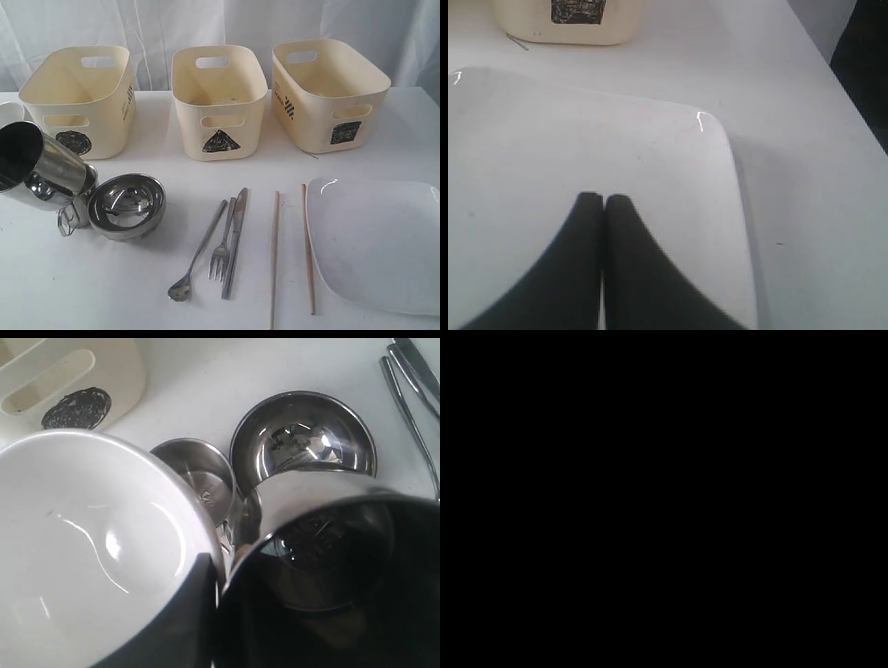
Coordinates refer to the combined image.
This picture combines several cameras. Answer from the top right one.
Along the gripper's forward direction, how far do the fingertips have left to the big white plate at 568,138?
Roughly 243 millimeters.
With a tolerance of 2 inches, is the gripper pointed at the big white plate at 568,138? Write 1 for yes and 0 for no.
0
